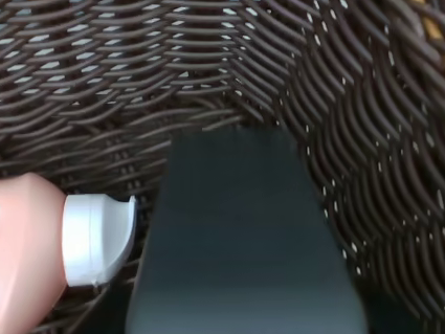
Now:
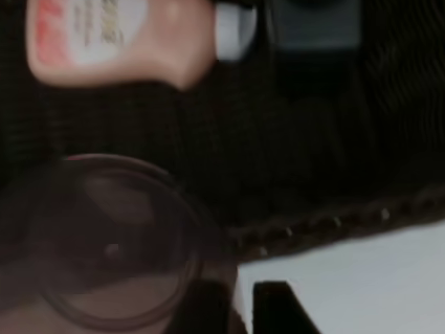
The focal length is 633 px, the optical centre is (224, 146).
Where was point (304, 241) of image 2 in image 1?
out of view
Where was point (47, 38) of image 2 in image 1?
out of view
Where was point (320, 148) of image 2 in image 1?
out of view
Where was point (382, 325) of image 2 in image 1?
out of view
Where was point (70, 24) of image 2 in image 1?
out of view
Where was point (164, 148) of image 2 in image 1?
out of view
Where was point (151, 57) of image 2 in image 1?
out of view
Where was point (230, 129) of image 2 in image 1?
out of view
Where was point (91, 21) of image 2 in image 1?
out of view
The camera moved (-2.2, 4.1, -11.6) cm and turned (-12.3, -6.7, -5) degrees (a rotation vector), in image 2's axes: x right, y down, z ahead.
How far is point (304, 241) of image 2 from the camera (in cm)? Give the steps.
Match in image 1: out of view, so can't triangulate
Depth by eye ≈ 21.7 cm
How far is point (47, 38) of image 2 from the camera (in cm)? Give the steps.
Match in image 1: out of view, so can't triangulate
Depth by eye ≈ 30.4 cm
